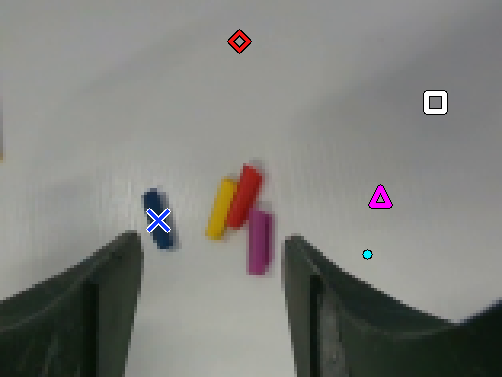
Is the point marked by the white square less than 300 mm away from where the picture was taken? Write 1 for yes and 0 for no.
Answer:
1
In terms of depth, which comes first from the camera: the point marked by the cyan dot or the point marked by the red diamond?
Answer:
point marked by the cyan dot
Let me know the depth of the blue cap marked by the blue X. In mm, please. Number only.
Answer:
302
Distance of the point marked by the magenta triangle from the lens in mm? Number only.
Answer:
262
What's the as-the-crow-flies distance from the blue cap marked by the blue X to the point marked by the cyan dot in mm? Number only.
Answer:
141
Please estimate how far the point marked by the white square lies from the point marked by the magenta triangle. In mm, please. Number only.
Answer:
64
